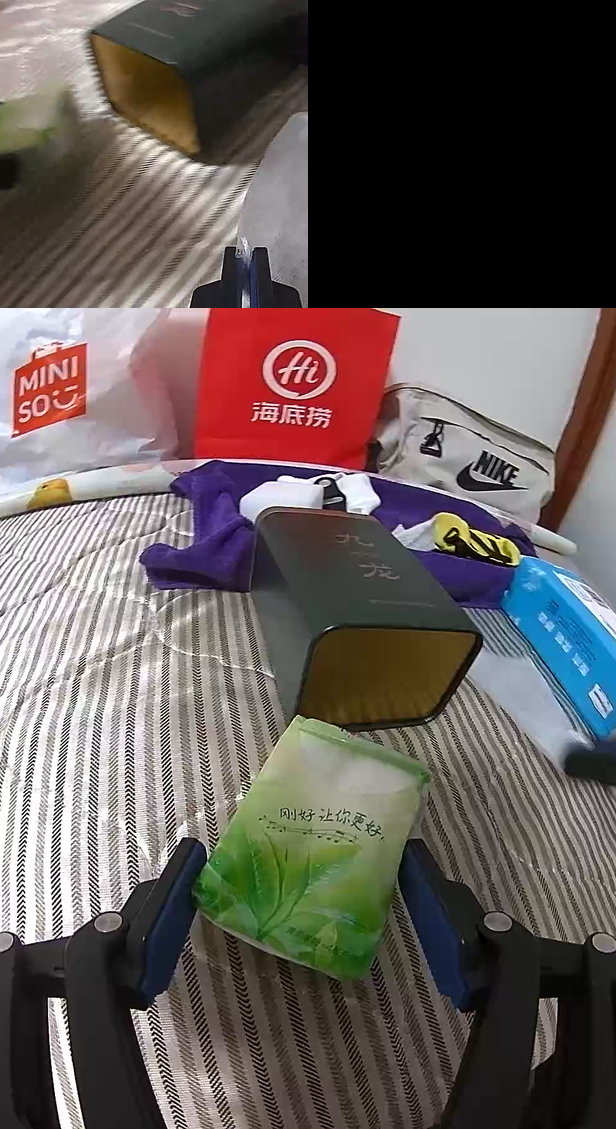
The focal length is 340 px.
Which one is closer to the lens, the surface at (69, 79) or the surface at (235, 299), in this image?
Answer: surface at (235, 299)
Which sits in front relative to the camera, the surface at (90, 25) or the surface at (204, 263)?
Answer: surface at (204, 263)
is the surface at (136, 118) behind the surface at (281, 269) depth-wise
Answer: yes
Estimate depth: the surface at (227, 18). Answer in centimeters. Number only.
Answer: 15.3
